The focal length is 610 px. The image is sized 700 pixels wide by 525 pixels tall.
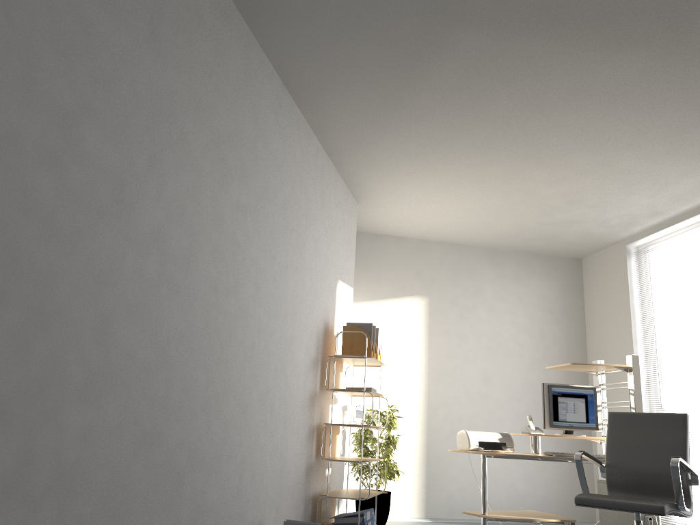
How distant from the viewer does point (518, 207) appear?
5834 millimetres

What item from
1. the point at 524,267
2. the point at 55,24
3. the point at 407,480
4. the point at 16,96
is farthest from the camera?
the point at 524,267

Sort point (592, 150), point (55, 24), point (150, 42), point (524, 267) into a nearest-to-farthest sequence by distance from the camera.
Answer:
point (55, 24) < point (150, 42) < point (592, 150) < point (524, 267)

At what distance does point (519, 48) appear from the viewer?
11.4ft

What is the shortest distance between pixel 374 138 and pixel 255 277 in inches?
67.7

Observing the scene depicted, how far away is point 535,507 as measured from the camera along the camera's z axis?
6.43 meters

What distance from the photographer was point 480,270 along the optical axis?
6.99m

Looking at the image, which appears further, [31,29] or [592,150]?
[592,150]

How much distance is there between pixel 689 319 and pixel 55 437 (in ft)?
18.3

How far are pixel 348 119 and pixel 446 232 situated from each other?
8.54ft

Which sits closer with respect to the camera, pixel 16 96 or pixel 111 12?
pixel 16 96

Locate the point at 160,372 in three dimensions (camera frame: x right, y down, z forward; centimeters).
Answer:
(-78, 45, 248)

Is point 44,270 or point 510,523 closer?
point 44,270

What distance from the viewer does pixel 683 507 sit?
3335 mm

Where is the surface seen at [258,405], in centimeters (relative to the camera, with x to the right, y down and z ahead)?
(-53, 81, 346)

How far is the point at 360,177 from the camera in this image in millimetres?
5342

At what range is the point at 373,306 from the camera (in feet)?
21.6

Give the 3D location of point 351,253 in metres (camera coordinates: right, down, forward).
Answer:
(0.01, -0.08, 5.67)

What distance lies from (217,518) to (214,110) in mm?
1995

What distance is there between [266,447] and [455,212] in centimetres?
331

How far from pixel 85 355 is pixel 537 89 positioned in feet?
10.2

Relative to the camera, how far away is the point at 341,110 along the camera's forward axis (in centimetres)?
425

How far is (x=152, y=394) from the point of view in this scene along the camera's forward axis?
2.42 m
